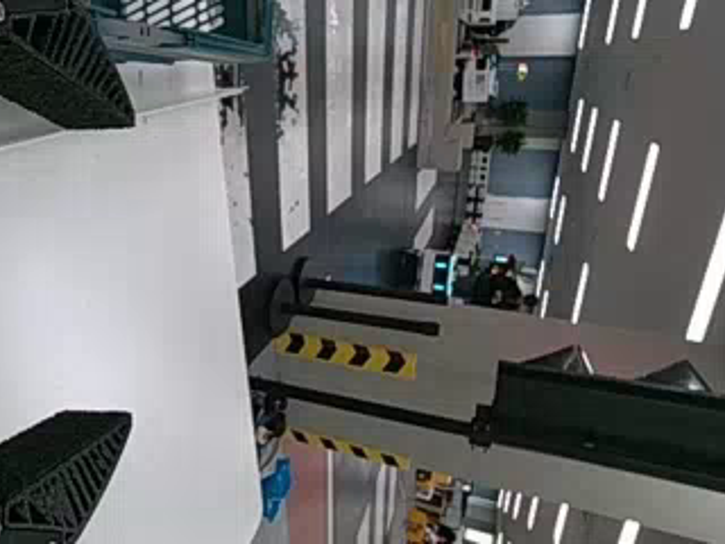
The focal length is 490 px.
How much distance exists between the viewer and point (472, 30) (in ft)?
30.38

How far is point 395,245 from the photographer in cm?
594.0

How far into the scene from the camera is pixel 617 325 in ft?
20.76

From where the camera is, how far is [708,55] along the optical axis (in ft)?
15.31

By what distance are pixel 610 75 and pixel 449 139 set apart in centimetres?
412.0

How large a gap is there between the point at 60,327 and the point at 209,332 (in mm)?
250

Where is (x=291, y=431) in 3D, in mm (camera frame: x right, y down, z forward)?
(-441, 977, 2975)

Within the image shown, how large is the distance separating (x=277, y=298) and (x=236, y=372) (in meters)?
1.92

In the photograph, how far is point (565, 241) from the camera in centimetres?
1114.6

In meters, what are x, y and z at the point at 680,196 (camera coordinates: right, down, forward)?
(2.965, -0.715, 4.860)

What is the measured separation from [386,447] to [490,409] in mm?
1189

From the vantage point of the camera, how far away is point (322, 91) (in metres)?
3.01

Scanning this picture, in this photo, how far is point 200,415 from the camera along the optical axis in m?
0.66

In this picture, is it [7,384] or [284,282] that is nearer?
[7,384]

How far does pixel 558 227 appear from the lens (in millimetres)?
12451

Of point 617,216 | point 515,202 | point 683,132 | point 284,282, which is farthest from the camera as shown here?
point 515,202

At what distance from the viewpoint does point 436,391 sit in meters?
2.63

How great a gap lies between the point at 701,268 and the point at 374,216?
2.71 metres

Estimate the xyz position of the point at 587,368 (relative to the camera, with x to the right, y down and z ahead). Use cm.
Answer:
(81.4, 35.1, 186.5)

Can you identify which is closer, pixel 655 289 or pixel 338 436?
pixel 338 436

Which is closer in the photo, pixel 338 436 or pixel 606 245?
pixel 338 436

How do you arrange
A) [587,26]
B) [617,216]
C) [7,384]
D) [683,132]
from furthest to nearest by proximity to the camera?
1. [587,26]
2. [617,216]
3. [683,132]
4. [7,384]

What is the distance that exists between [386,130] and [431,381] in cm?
282.2
